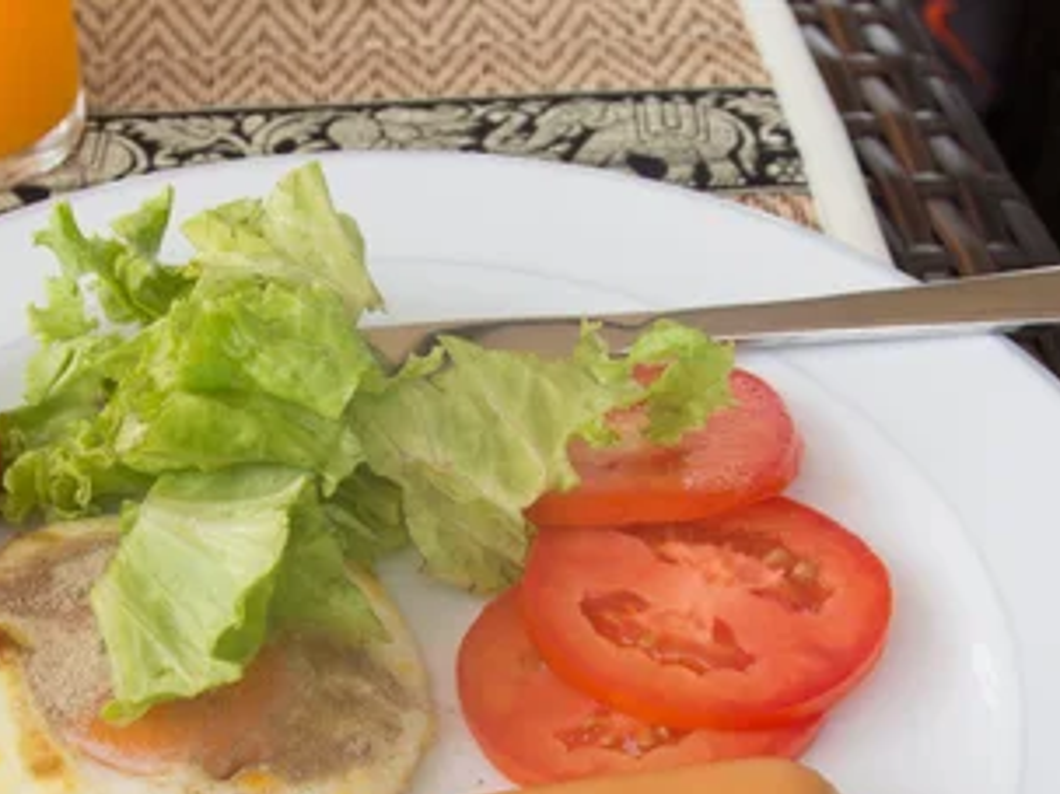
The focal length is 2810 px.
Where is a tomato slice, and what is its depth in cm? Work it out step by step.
Location: (711, 613)
Endpoints: (526, 613), (886, 617)
Apparent size = √((886 - 526)² + (617 - 613)²) = 360 px
Physical size ≈ 6.0 cm
Depth = focal length × physical size / apparent size = 2810 × 6.0 / 360 = 46.8 cm
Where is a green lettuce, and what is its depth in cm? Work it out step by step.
Location: (288, 431)
Endpoints: (1, 445), (722, 397)
Apparent size = √((722 - 1)² + (445 - 397)²) = 723 px
Physical size ≈ 12.4 cm
Depth = focal length × physical size / apparent size = 2810 × 12.4 / 723 = 48.2 cm
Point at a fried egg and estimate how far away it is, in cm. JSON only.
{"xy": [162, 760], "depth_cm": 45.4}
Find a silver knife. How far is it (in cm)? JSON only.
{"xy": [911, 309], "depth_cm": 50.8}
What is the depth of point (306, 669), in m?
0.468
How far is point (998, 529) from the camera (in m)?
0.474
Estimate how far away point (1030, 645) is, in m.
0.454
